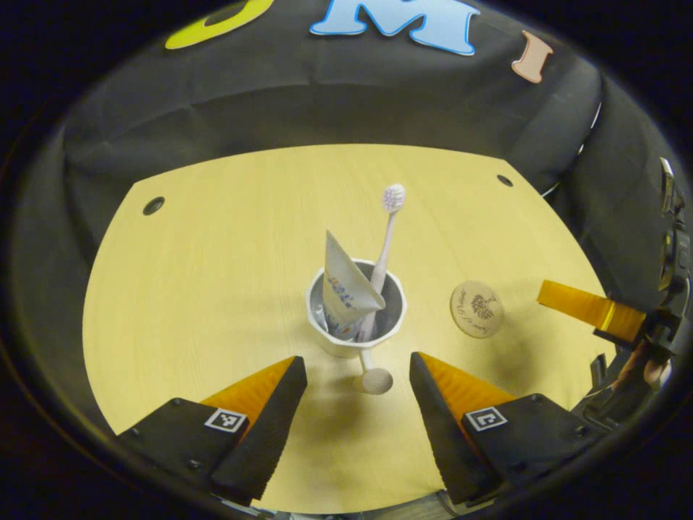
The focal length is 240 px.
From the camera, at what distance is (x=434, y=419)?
80 mm

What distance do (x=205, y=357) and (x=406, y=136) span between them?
2.411 feet

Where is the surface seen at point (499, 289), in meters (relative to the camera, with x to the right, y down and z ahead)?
(0.257, 0.056, 0.322)

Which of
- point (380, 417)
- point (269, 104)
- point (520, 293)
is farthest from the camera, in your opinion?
point (269, 104)

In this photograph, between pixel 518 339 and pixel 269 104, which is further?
pixel 269 104

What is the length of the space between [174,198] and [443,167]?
0.680 meters

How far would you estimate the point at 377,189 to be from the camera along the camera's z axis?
44.4cm

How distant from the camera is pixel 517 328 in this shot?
279 millimetres

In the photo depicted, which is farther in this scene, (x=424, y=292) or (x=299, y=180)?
(x=299, y=180)

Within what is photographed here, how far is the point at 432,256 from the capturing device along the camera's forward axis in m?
0.351

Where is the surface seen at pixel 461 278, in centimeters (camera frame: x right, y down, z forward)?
(18.3, 3.3, 33.1)

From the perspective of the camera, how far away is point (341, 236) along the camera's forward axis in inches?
14.21

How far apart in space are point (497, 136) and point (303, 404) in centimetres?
93.7

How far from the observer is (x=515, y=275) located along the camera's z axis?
1.120ft

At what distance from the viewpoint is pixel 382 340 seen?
0.527ft

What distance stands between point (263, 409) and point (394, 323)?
0.421 ft

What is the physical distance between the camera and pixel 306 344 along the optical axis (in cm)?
25.5

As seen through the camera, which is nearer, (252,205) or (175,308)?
(175,308)

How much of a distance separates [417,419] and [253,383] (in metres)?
0.217

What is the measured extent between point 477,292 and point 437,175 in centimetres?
35.5

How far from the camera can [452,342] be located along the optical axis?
26.8 centimetres

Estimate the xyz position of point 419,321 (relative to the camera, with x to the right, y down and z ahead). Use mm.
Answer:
(97, 94, 284)

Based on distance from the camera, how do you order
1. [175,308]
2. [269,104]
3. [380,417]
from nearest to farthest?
[380,417]
[175,308]
[269,104]
